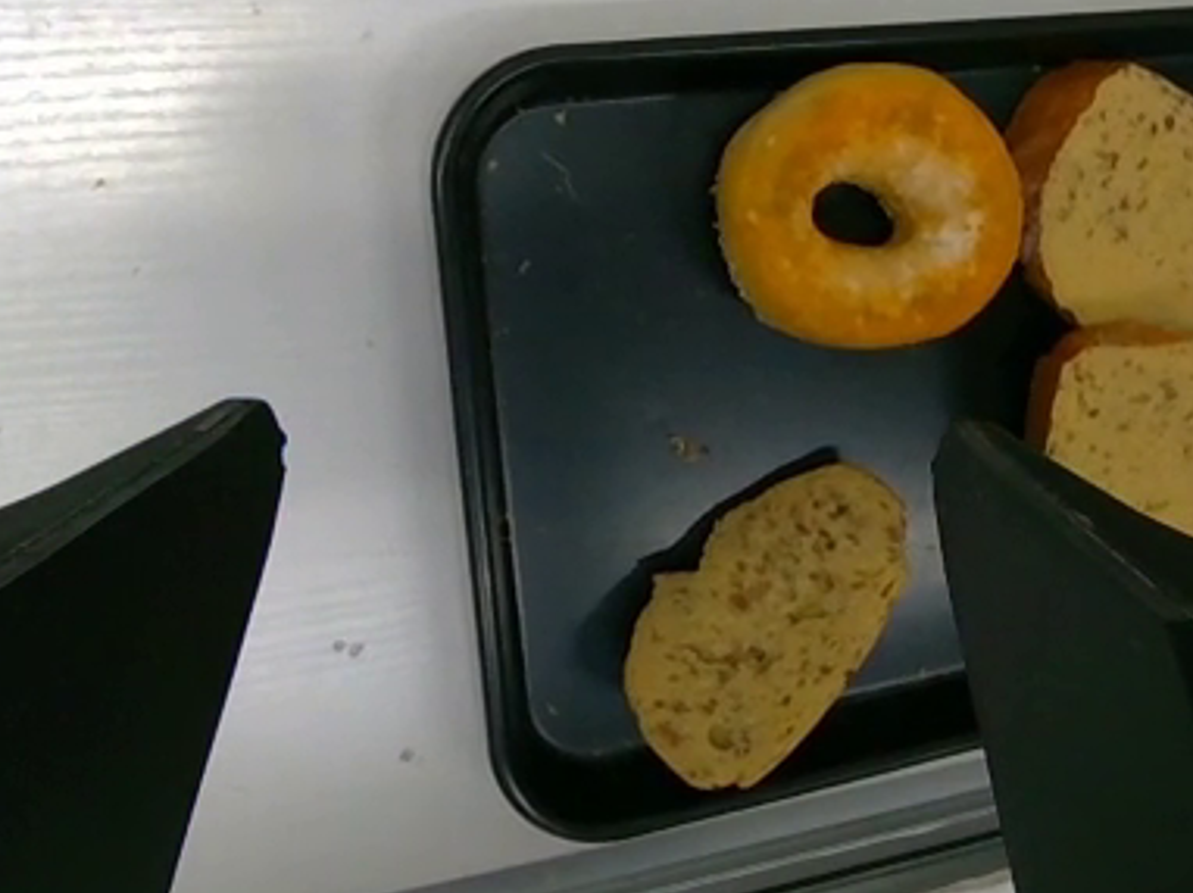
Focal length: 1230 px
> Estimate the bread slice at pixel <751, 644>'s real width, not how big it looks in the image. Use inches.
2.3 in, roughly.
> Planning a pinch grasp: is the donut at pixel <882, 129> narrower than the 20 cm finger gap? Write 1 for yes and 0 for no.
1
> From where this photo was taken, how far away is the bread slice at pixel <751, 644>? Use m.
Close to 0.372 m.
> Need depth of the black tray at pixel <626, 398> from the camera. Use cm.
That's 37.8 cm.
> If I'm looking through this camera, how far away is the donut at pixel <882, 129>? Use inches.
I'd say 13.8 in.
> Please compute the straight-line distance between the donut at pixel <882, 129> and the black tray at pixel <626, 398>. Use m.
Around 0.111 m.
